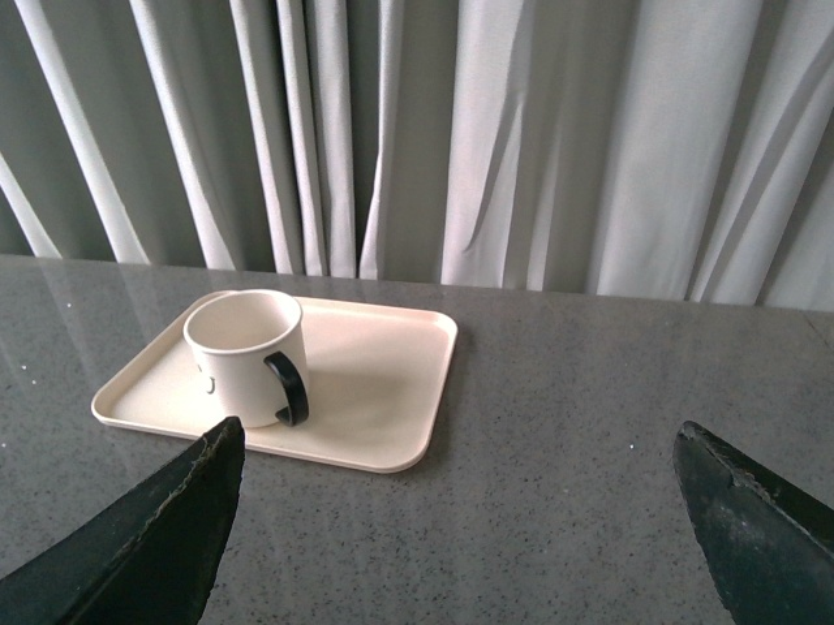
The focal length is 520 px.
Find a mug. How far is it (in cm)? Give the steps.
Pixel: (244, 337)
Edges: (239, 292), (253, 427)
Span in the image = sqrt((253 - 239)^2 + (427 - 292)^2) = 136 px
Real span ≈ 11.7 cm
Distance from the camera = focal length * real span / span in the image = 520 * 11.7 / 136 = 44.7 cm
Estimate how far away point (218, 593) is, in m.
0.318
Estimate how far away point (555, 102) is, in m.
0.501
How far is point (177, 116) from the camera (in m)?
0.569
